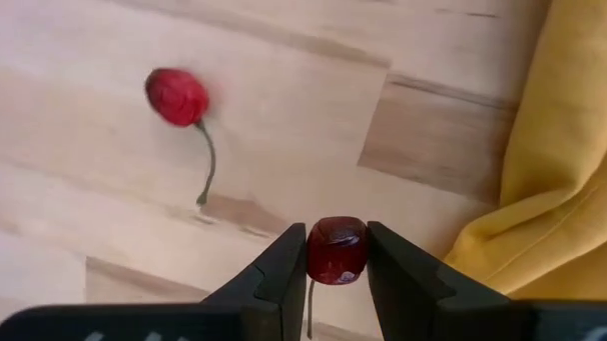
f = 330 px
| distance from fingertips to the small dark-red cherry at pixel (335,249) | 14 millimetres |
